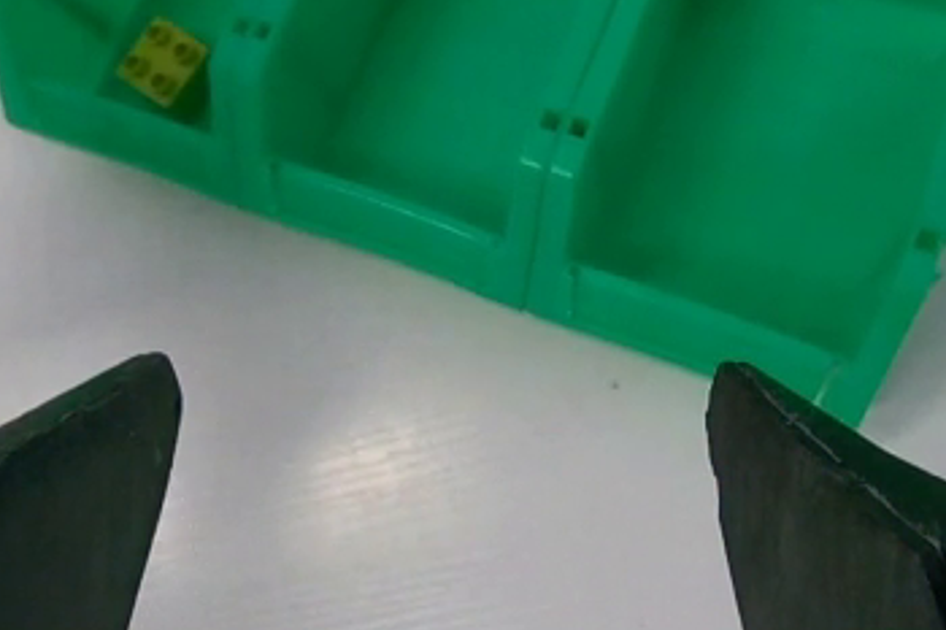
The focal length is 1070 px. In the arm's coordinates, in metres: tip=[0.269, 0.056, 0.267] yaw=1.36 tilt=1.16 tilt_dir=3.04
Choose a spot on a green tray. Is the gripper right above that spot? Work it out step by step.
Green tray: at (625, 9)
Going straight down, the gripper lands at: (632, 490)
Error right in the picture ≈ 0.012 m
Error up in the picture ≈ 0.152 m
Picture right, in the arm's axes = (cos(yaw), sin(yaw)) = (cos(1.36), sin(1.36)) = (0.209, 0.978)
Picture up, in the arm's axes = (-sin(yaw), cos(yaw)) = (-0.978, 0.209)
Move = error right · picture right + error up · picture up = 0.012 · (0.209, 0.978) + 0.152 · (-0.978, 0.209) = (-0.146, 0.044) m
Goal = tip + move = (0.269, 0.056) + (-0.146, 0.044) = (0.123, 0.100) m
Length of the move = √((-0.146)² + 0.044²) = 0.152 m
Lined up (within 0.02 m)? 0.152 ≥ 0.02, so no
